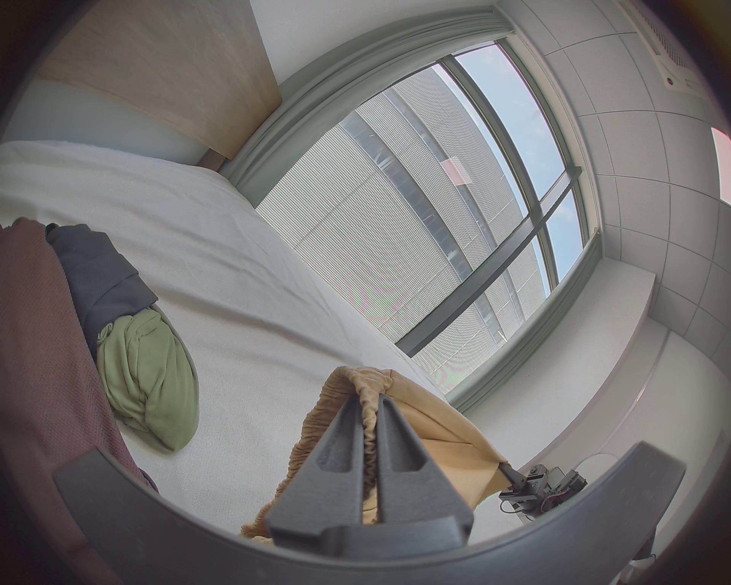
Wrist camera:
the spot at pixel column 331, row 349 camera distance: 51 centimeters
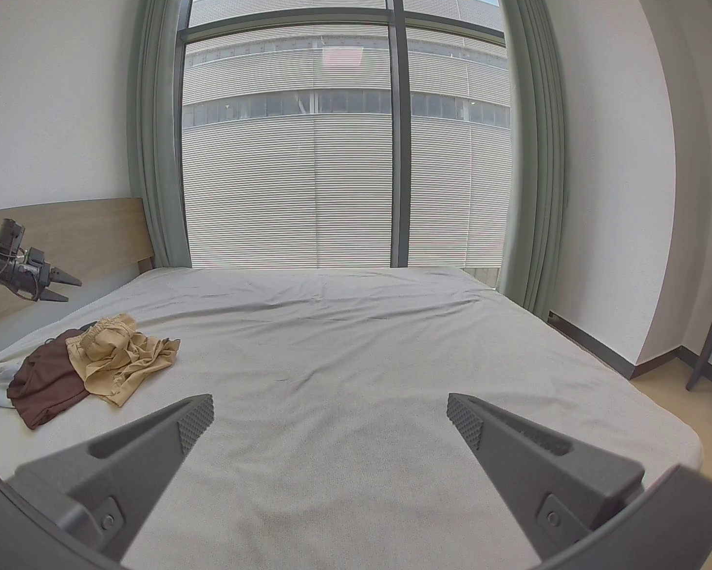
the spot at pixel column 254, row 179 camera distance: 139 centimeters
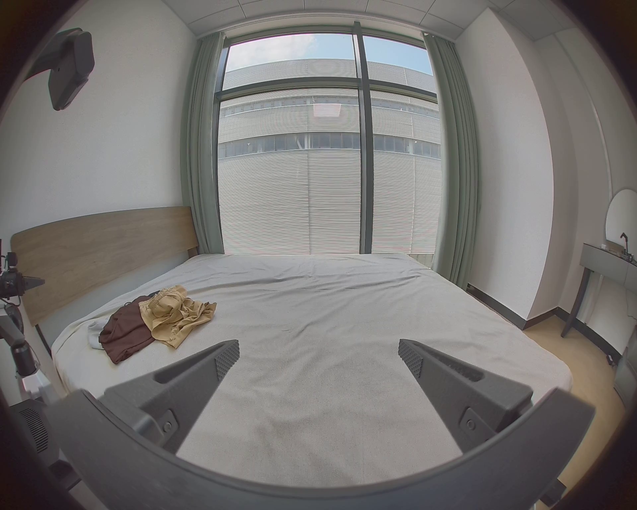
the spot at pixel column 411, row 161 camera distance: 130 centimeters
